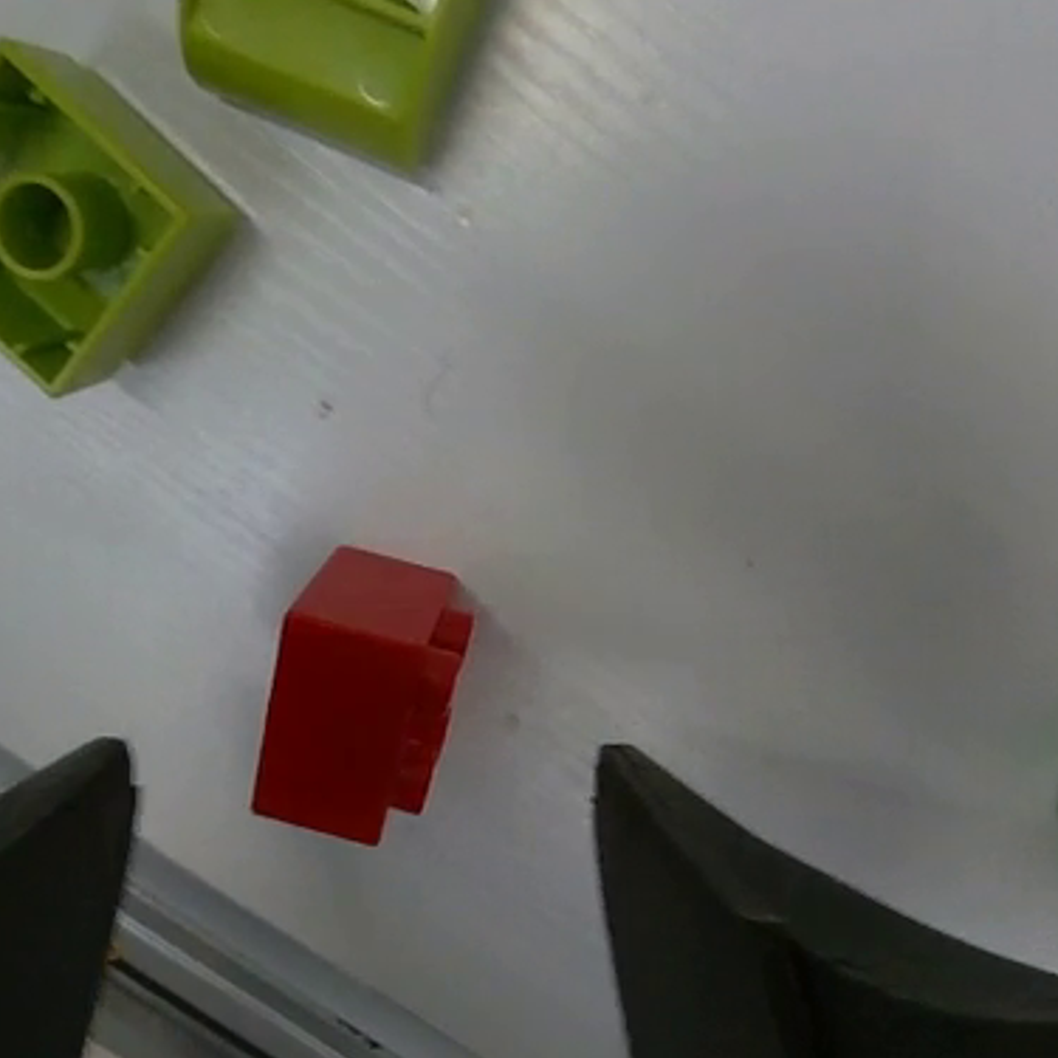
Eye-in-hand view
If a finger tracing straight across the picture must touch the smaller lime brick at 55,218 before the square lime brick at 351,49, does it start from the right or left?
left
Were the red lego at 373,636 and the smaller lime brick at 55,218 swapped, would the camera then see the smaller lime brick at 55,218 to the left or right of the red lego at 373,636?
right
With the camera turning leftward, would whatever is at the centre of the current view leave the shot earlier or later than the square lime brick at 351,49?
earlier
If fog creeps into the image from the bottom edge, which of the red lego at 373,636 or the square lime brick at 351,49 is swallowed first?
the red lego
